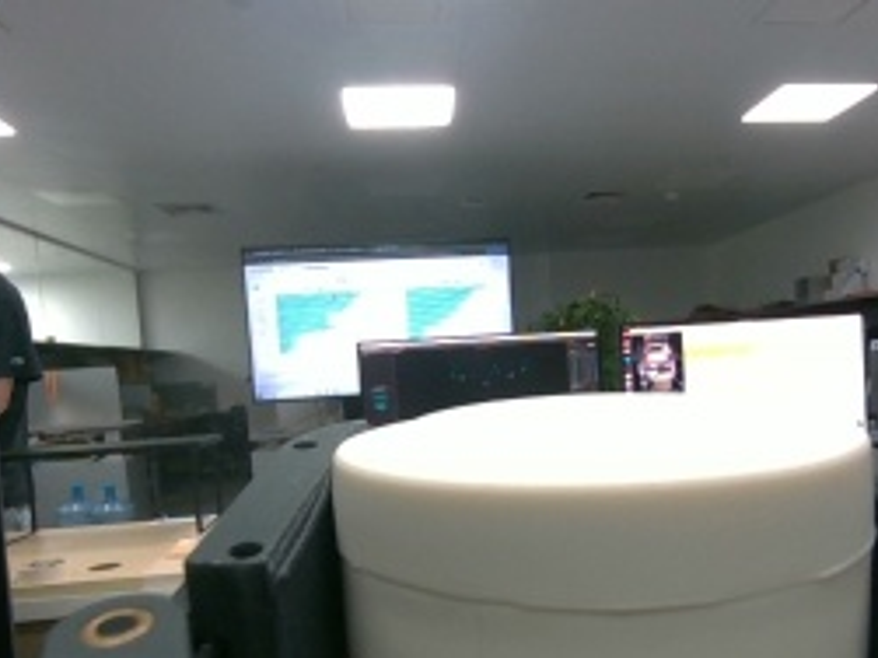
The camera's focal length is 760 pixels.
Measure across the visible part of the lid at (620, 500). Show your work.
Actual size ≈ 5.1 cm
Edges: (337, 500), (872, 500)
Apparent size = 872 − 337 = 535 px
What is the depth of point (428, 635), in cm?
6.7
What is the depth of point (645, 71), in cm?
366.0
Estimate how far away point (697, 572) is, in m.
0.061
